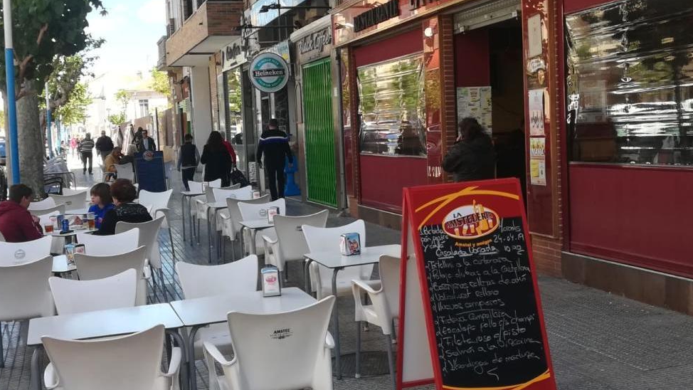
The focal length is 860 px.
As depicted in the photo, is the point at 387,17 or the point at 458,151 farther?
the point at 387,17

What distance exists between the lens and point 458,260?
4.55 metres

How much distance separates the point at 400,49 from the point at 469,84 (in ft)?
6.09

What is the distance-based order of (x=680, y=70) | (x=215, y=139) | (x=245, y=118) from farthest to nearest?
(x=245, y=118), (x=215, y=139), (x=680, y=70)

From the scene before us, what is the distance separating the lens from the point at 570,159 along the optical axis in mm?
8885

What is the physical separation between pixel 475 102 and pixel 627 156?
4.11 meters

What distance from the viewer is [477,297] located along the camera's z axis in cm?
456

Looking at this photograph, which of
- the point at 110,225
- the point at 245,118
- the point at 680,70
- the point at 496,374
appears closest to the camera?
the point at 496,374

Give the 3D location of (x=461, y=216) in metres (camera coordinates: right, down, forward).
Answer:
(0.61, 0.12, 4.57)

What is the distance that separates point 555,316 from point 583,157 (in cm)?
196

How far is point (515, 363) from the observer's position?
4.53m

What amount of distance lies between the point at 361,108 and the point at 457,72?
12.3 ft

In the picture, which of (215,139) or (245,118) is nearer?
(215,139)

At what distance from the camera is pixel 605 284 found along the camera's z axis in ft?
27.0

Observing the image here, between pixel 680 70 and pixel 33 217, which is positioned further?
pixel 33 217

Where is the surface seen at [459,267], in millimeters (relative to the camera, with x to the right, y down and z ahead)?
(597, 382, 4549)

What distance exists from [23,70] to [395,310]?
1149 cm

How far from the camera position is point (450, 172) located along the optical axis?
9780 millimetres

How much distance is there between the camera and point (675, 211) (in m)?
7.34

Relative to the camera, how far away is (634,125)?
25.7ft

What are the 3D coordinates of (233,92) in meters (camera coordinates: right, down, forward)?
(-3.61, -3.25, 27.54)

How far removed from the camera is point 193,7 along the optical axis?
97.5 feet

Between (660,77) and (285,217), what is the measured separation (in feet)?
12.0
